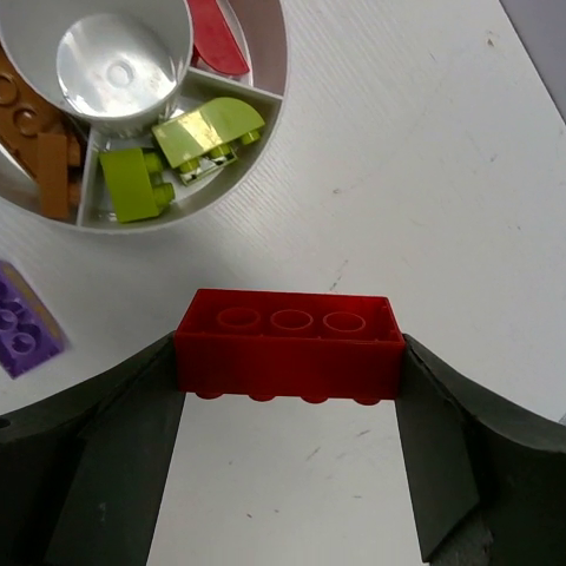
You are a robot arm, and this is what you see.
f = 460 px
What would you say the width of the green lego at (206,132) is, in m? Leave out the unit.
Answer:
0.029
how far is the green lego at (206,132) from the red lego at (258,344) in real life
Report lengths in m. Leave out the unit.
Answer:
0.119
The red lego at (258,344) is how far from the camera, in m? Leave out the unit.
Answer:
0.127
